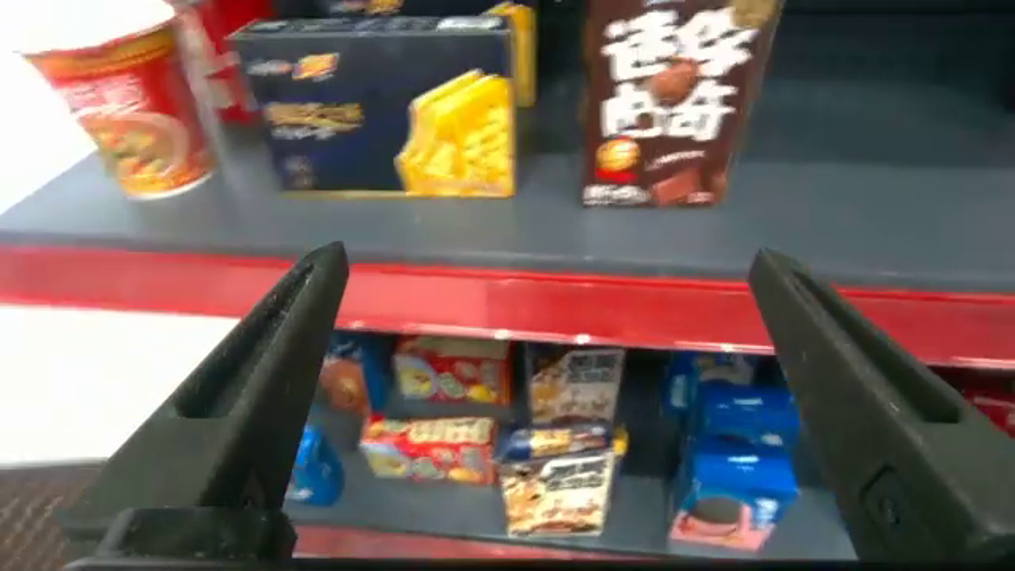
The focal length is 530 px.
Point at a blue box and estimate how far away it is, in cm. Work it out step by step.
Position in the image: (397, 103)
Endpoints: (261, 115), (516, 101)
Size in pixels = sqrt((516 - 261)**2 + (115 - 101)**2) = 255 px
Real size ~ 14.7 cm
Depth = focal length * real size / size in pixels = 530 * 14.7 / 255 = 30.6 cm
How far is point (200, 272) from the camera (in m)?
0.31
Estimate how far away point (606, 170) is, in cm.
30.7
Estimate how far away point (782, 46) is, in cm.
45.8
